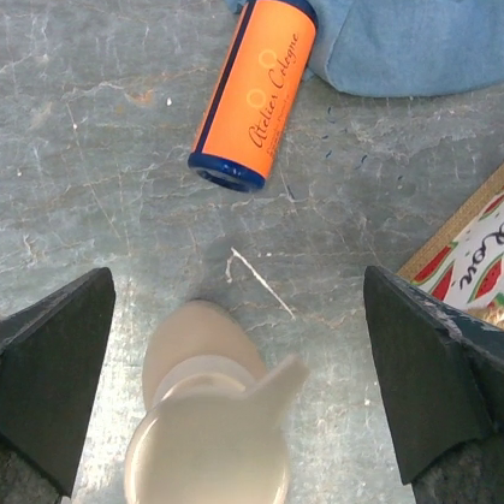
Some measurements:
How big is the gap between the gripper tips and the beige pump bottle, in inches?
Answer:
The gap between the jaw tips and the beige pump bottle is about 2 inches.
